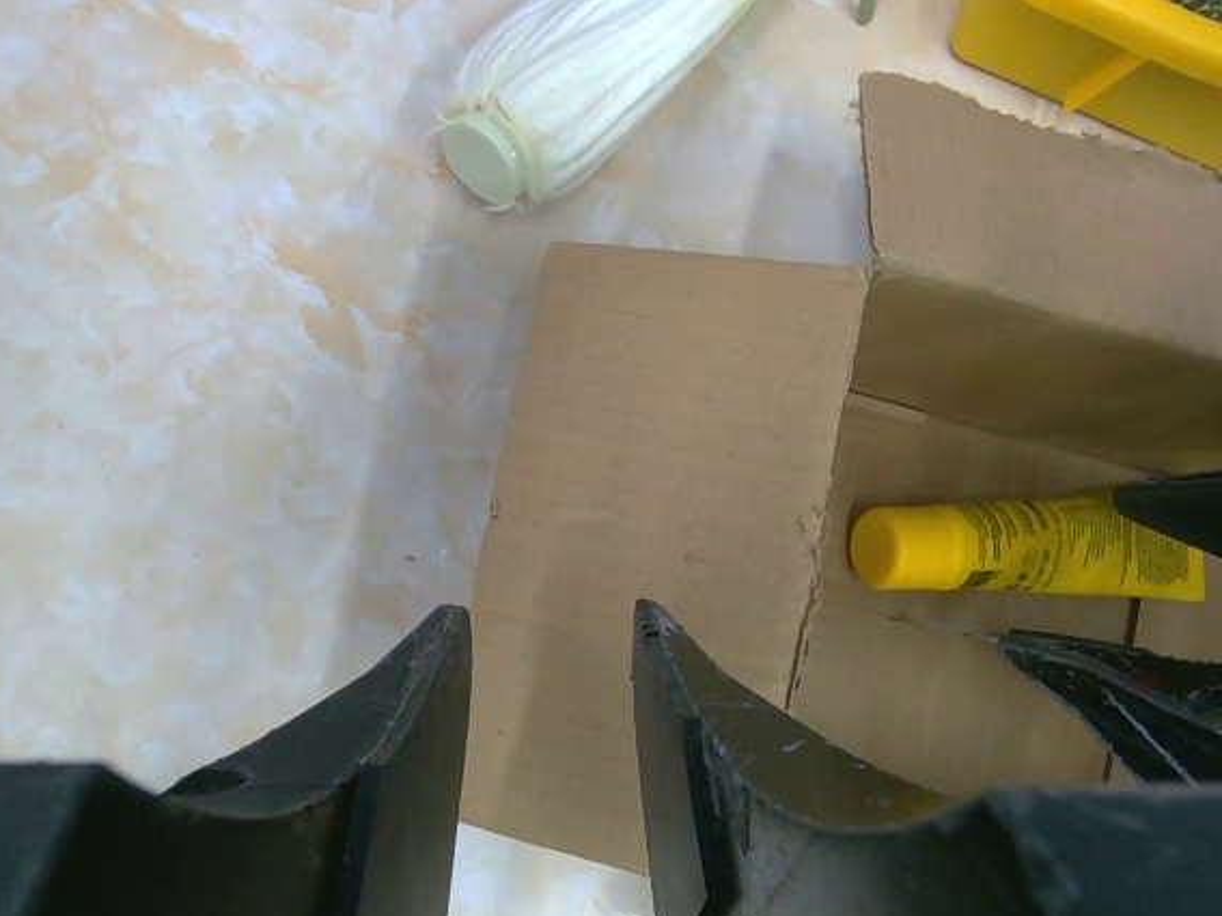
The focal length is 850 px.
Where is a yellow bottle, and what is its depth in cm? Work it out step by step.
Location: (994, 546)
Opposite edges: (1026, 590), (1029, 501)
Size in pixels = sqrt((1029 - 1026)^2 + (590 - 501)^2) = 89 px
Real size: about 3.1 cm
Depth = focal length * real size / size in pixels = 850 * 3.1 / 89 = 29.6 cm
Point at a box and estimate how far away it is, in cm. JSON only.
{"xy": [712, 406], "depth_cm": 20.4}
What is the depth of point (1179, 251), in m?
0.23
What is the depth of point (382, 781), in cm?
7.6
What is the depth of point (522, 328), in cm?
29.5
